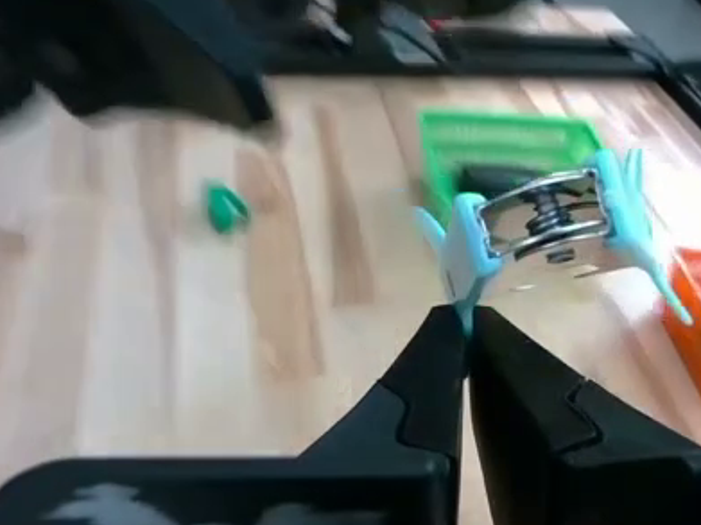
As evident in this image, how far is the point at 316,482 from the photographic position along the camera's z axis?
0.114 feet

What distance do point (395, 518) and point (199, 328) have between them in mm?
353

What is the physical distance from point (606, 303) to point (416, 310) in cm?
14.5

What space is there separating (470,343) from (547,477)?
32 millimetres

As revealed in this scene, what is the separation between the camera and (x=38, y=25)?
0.130m

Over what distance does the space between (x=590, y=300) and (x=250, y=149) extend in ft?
0.977

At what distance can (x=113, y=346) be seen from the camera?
36.2cm

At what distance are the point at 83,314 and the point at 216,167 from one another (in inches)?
6.19

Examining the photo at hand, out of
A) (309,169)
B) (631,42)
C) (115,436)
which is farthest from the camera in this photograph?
(631,42)

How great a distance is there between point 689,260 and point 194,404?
0.335 metres

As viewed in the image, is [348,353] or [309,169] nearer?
[348,353]

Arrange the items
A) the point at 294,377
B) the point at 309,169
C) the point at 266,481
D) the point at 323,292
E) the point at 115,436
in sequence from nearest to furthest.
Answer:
1. the point at 266,481
2. the point at 115,436
3. the point at 294,377
4. the point at 323,292
5. the point at 309,169

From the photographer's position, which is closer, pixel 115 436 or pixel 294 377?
pixel 115 436

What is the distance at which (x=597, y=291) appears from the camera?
42.1 centimetres

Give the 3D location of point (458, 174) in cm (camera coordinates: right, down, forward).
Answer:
(8.1, -6.5, 42.7)

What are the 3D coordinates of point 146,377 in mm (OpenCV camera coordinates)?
(-115, 65, 350)

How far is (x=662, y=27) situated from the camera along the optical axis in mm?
2783

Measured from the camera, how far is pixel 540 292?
0.416 m

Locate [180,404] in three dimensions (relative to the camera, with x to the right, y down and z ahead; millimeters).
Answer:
(-93, 78, 341)

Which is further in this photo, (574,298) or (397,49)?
(397,49)

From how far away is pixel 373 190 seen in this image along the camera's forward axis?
47.5 centimetres

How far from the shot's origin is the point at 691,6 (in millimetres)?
3033

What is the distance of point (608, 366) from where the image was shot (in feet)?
1.234
